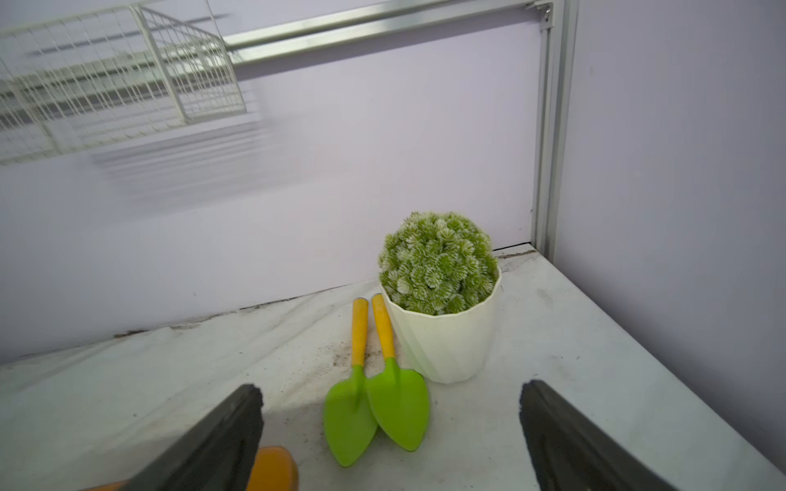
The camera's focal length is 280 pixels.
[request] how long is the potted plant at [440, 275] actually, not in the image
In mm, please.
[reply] Maybe 186 mm.
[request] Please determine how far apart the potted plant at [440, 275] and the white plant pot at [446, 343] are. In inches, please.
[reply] It comes to 2.6 in.
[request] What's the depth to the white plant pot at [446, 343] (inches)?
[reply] Its depth is about 11.0 in.
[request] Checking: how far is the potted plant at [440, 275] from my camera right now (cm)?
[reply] It's 27.5 cm away.
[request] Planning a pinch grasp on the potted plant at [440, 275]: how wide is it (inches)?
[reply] 4.9 in
